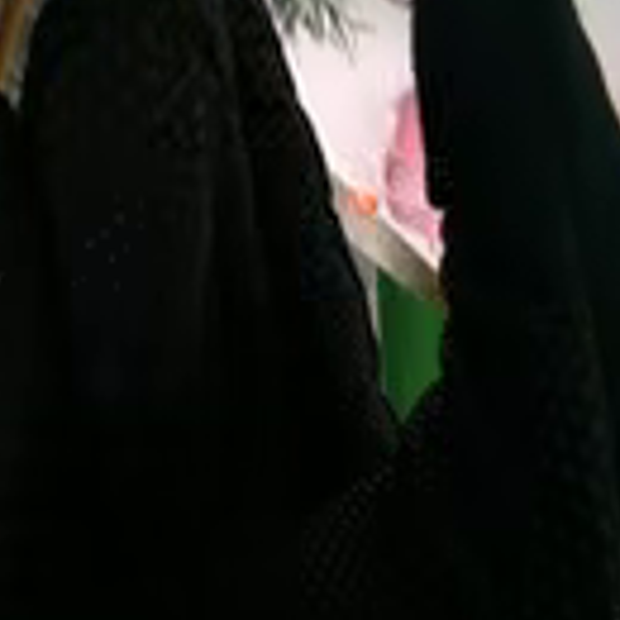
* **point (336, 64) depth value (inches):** 7.6
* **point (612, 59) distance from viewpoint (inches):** 7.5
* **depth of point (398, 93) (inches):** 8.1
